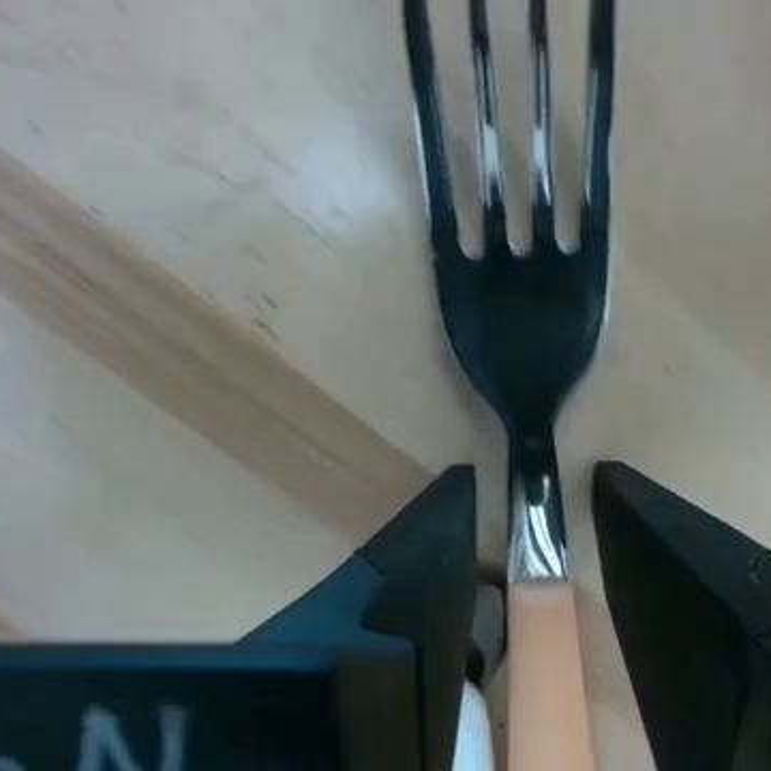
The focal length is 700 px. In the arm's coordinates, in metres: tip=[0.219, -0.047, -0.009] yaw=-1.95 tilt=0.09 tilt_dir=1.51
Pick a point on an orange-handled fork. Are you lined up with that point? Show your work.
Orange-handled fork: pixel (512, 264)
Going straight down, the gripper lands at: (555, 504)
Error right in the picture: about -0.006 m
Error up in the picture: about 0.037 m
Picture right, in the arm's axes = (cos(yaw), sin(yaw)) = (cos(-1.95), sin(-1.95)) = (-0.370, -0.929)
Picture up, in the arm's axes = (-sin(yaw), cos(yaw)) = (0.929, -0.370)
Move = error right * picture right + error up * picture up = -0.006 * (-0.370, -0.929) + 0.037 * (0.929, -0.370) = (0.037, -0.008) m
New position = tip + move = (0.219, -0.047) + (0.037, -0.008) = (0.256, -0.055) m
Length of the move = sqrt(0.037^2 + (-0.008)^2) = 0.038 m
Lined up (within 0.02 m)? 0.038 >= 0.02, so no
